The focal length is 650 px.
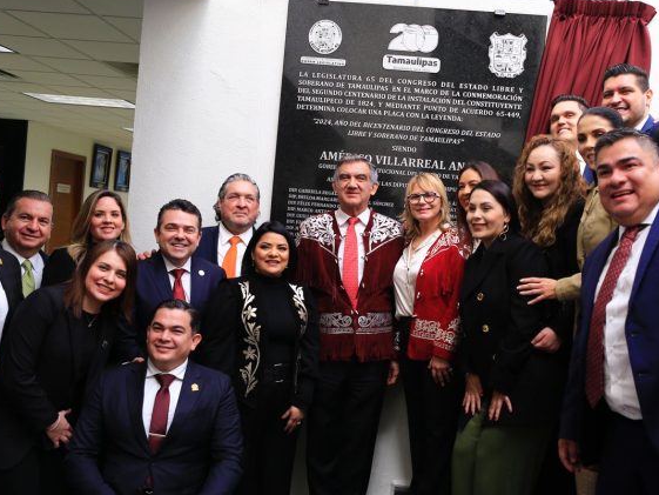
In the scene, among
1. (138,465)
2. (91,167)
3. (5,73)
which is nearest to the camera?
(138,465)

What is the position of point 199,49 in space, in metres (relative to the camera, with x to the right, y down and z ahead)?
(-0.71, -1.09, 3.68)

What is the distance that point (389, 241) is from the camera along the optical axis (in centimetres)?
307

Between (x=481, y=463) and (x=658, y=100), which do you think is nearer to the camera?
(x=481, y=463)

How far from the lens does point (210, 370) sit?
2670 millimetres

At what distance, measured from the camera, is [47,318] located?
8.48 ft

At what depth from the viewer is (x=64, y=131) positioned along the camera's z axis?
12616 mm

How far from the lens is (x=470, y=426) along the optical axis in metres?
2.65

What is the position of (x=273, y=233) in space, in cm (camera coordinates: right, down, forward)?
(-25, -6, 291)

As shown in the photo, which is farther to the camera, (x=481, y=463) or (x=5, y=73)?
(x=5, y=73)

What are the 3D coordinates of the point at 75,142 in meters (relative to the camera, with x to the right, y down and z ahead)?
(-4.86, -2.02, 13.04)

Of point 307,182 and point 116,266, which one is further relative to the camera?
point 307,182

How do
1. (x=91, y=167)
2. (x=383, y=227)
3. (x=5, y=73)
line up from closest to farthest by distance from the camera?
(x=383, y=227) → (x=5, y=73) → (x=91, y=167)

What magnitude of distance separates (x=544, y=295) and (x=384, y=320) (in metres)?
0.83

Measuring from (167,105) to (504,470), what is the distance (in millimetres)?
2591

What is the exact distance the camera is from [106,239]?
309 centimetres

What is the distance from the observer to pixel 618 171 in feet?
6.00

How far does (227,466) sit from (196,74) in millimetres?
2156

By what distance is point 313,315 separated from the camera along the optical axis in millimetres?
2965

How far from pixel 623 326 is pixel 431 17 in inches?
88.4

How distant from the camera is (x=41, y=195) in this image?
3.19 metres

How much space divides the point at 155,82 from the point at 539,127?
2123 millimetres

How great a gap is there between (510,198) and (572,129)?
25.1 inches
